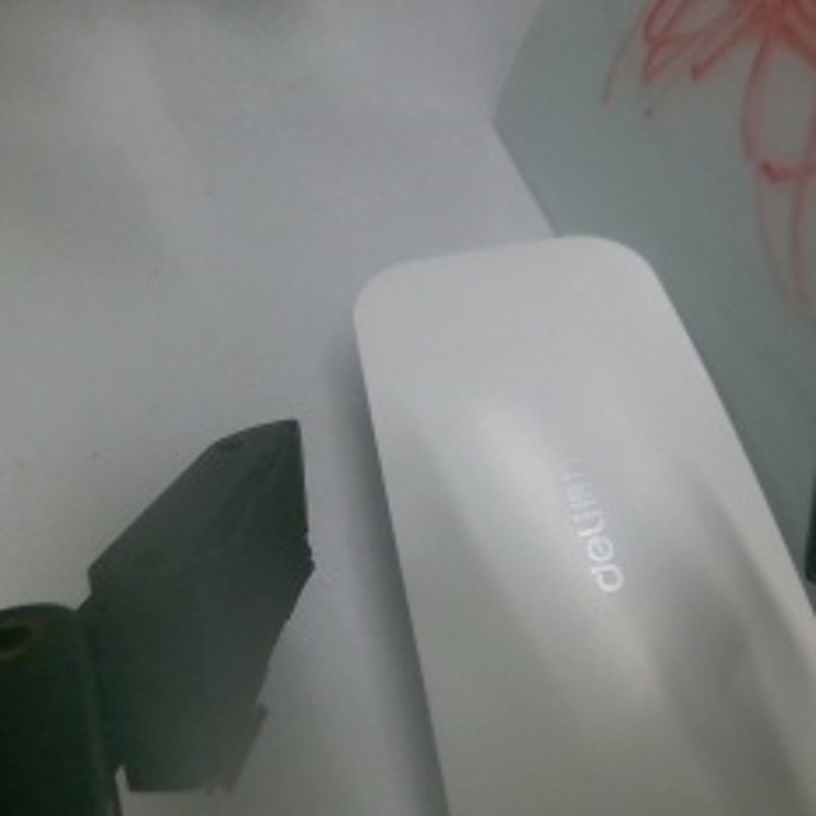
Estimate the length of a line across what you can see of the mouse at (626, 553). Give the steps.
Actual size ≈ 6.0 cm
Edges: (409, 597), (777, 524)
Size in pixels = √((777 − 409)² + (597 − 524)²) = 375 px
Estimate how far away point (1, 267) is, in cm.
17.8
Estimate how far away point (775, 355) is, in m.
0.14
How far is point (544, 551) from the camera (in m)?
0.12
